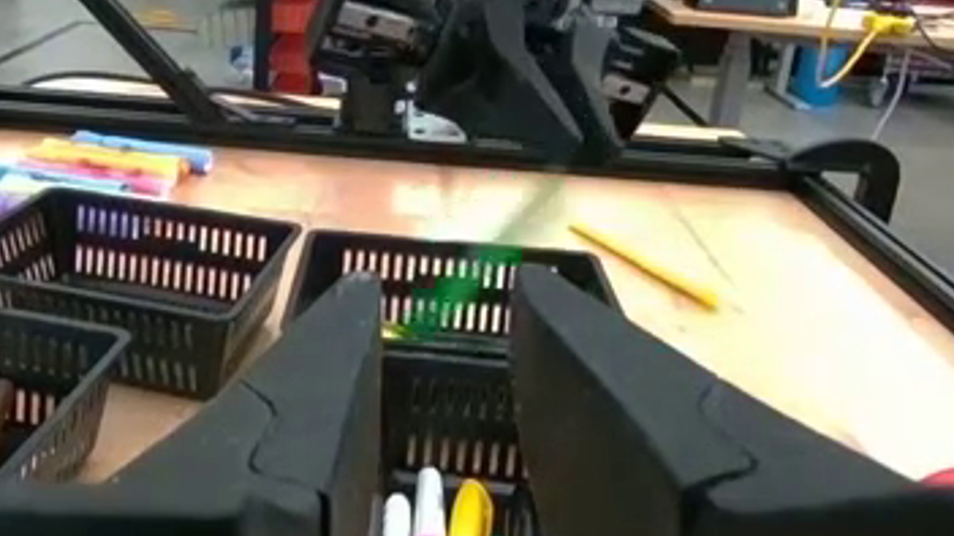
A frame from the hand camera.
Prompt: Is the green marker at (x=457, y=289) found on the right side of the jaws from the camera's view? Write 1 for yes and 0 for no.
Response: 1

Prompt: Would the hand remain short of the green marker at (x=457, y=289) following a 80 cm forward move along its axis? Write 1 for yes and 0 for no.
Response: 0

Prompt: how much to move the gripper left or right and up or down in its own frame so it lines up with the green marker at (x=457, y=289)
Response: right 4.5 cm and down 17.8 cm

